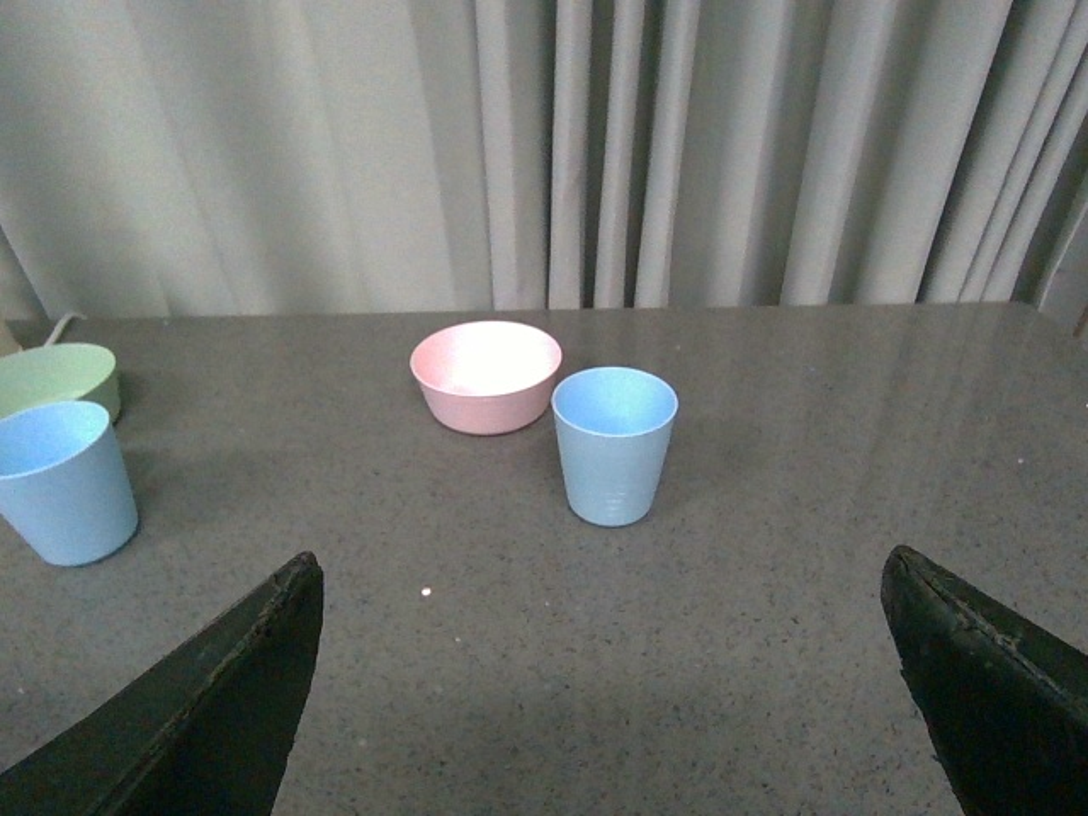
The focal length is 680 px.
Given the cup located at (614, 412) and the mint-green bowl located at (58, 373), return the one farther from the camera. mint-green bowl
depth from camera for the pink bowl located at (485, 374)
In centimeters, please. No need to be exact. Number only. 60
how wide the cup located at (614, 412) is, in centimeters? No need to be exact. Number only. 6
